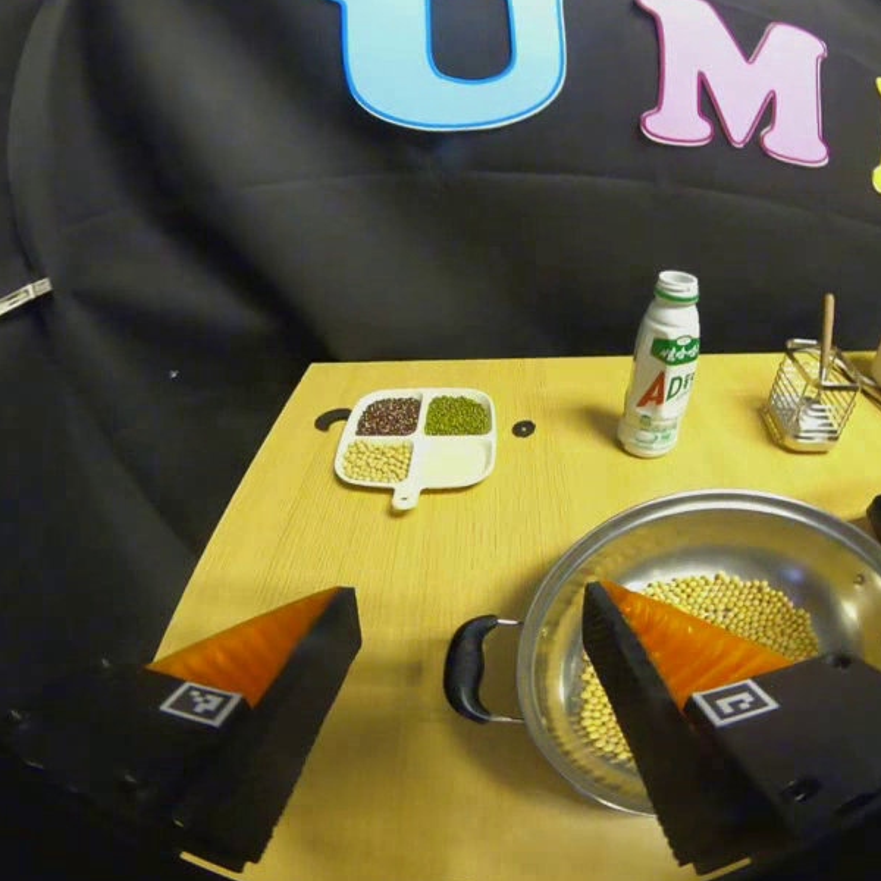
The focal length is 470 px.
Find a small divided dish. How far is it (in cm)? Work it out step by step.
Position in the image: (455, 460)
Endpoints: (336, 449), (495, 449)
Apparent size = 495 − 336 = 159 px
Actual size ≈ 16.3 cm
Depth = focal length × actual size ÷ apparent size = 470 × 16.3 ÷ 159 = 48.2 cm
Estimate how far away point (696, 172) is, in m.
0.587
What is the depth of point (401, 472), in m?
0.436
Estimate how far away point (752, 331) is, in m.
0.713
